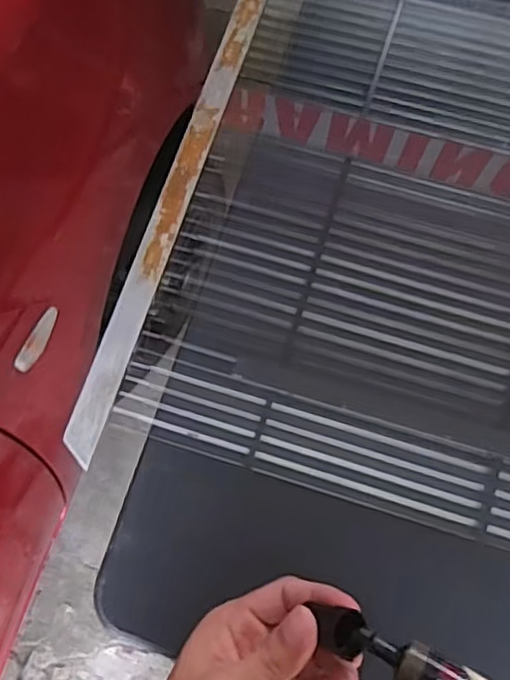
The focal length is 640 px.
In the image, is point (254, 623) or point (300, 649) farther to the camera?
point (254, 623)

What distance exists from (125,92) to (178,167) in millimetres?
346

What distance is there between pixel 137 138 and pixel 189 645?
852 mm

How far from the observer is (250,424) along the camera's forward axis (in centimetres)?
260.2

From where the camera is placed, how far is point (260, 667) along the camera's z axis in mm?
312

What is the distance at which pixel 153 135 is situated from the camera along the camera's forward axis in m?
1.051

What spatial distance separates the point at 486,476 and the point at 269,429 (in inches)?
36.48

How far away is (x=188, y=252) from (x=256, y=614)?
265.2cm

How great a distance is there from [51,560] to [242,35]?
3.489ft

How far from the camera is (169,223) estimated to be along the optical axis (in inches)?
29.80

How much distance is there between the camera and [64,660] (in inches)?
49.87

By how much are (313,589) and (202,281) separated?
2665 mm

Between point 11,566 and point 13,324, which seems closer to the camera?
point 13,324

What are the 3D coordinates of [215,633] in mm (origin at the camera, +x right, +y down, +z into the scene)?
(-22, 157, 346)

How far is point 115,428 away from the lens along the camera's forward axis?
135.5cm

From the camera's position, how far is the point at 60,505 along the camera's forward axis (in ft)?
3.412

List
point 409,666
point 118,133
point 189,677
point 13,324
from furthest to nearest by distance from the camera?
1. point 118,133
2. point 13,324
3. point 189,677
4. point 409,666

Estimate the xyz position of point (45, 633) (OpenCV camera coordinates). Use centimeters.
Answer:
(-42.3, 59.1, 127.5)

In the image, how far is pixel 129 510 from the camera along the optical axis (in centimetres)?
66.8

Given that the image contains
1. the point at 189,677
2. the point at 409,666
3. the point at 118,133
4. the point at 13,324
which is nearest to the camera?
the point at 409,666

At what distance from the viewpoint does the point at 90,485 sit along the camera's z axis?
1.348m

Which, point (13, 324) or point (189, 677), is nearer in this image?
point (189, 677)

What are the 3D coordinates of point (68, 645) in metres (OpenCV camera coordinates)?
(-0.376, 0.613, 1.276)
